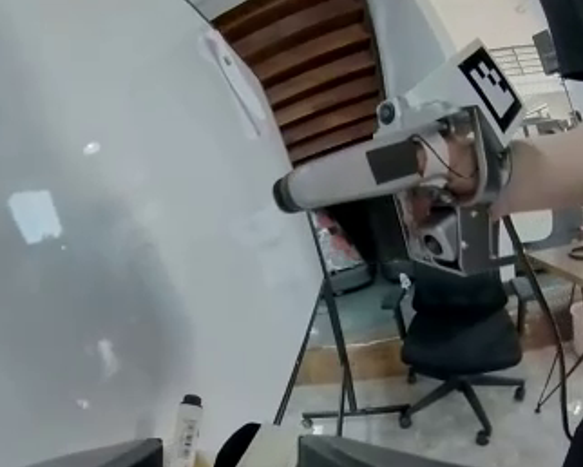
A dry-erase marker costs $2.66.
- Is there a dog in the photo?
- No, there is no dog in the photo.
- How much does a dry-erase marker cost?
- A dry-erase marker costs $2.66.
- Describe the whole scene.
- A large, glossy whiteboard on a dark stand fills the left side of an indoor room. On the right, an arm reaches in with a metal device carrying a black-and-white square marker and a pale cylinder with a dark end. Behind it are an office chair on wheels and brown wooden steps.
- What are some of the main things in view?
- Whiteboard, marker, office chair, handheld device, wooden stairs
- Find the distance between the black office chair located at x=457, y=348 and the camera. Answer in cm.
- 103.7 centimeters.
